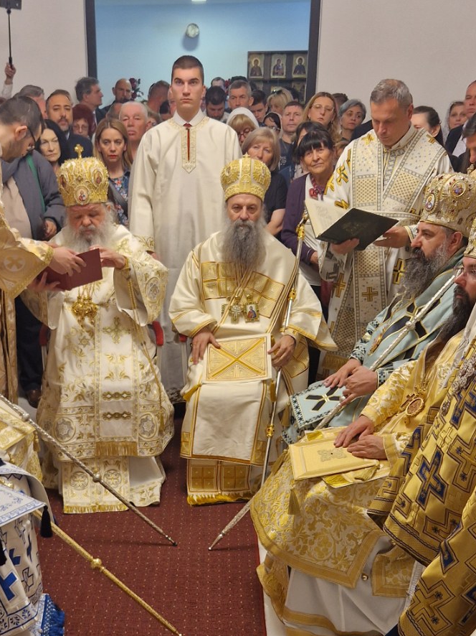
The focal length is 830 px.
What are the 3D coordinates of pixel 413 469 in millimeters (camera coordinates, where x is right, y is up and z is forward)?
(425, -369, 2029)

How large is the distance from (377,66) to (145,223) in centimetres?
480

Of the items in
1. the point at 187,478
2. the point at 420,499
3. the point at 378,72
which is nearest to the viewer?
the point at 420,499

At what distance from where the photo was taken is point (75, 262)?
441 cm

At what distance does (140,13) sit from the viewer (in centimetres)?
1038

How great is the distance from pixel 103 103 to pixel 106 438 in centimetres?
674

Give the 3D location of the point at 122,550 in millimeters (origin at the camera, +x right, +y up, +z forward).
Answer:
(-564, -1137, 3919)

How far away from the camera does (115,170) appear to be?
20.6 ft

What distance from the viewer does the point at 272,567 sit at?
346 centimetres

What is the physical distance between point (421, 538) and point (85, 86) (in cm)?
785

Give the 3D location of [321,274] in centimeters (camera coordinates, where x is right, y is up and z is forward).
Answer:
(47, 24, 490)

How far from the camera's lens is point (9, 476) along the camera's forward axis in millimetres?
3202

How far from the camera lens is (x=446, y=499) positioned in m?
1.86

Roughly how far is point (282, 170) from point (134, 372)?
3932 mm

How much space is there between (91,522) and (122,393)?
2.52 ft

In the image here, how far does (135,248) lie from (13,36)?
5.63m

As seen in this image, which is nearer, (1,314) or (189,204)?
(1,314)

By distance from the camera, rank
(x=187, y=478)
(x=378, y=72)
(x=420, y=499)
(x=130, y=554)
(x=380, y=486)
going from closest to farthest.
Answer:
(x=420, y=499) → (x=380, y=486) → (x=130, y=554) → (x=187, y=478) → (x=378, y=72)

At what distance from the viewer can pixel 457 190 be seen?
3.40 m

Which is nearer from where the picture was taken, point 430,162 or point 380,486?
point 380,486

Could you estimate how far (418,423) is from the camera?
3.23 m

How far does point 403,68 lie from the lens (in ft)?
31.3

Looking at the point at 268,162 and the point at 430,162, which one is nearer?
the point at 430,162
